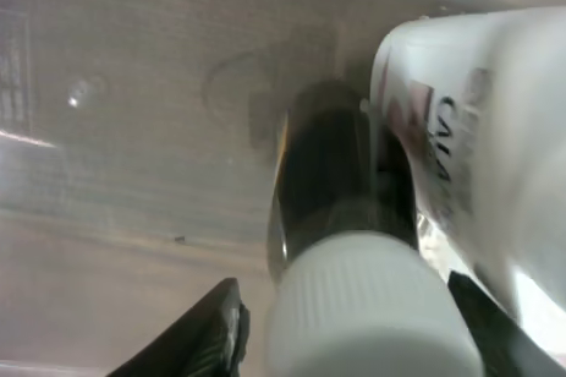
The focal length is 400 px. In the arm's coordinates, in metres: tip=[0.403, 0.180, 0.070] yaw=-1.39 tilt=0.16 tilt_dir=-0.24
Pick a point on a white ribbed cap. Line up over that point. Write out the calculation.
White ribbed cap: pixel (361, 302)
Where the gripper would land: (316, 188)
Error right in the picture ≈ 0.004 m
Error up in the picture ≈ 0.021 m (as if seen from straight overhead; perspective puts the point's pixel below the landing spot)
Picture right, in the arm's axes = (cos(yaw), sin(yaw)) = (cos(-1.39), sin(-1.39)) = (0.180, -0.984)
Picture up, in the arm's axes = (-sin(yaw), cos(yaw)) = (0.984, 0.180)
Move = error right · picture right + error up · picture up = 0.004 · (0.180, -0.984) + 0.021 · (0.984, 0.180) = (0.021, 0.000) m
New position = tip + move = (0.403, 0.180) + (0.021, 0.000) = (0.424, 0.180) m
Length of the move = √(0.021² + 0.000²) = 0.021 m
Lined up before the move (within 0.02 m)? 0.021 ≥ 0.02, so no
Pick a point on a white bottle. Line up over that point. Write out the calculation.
White bottle: pixel (527, 131)
Where the gripper would land: (316, 188)
Error right in the picture ≈ 0.038 m
Error up in the picture ≈ 0.043 m
Picture right, in the arm's axes = (cos(yaw), sin(yaw)) = (cos(-1.39), sin(-1.39)) = (0.180, -0.984)
Picture up, in the arm's axes = (-sin(yaw), cos(yaw)) = (0.984, 0.180)
Move = error right · picture right + error up · picture up = 0.038 · (0.180, -0.984) + 0.043 · (0.984, 0.180) = (0.049, -0.030) m
New position = tip + move = (0.403, 0.180) + (0.049, -0.030) = (0.452, 0.150) m
Length of the move = √(0.049² + (-0.030)²) = 0.057 m
Lined up before the move (within 0.02 m)? 0.057 ≥ 0.02, so no
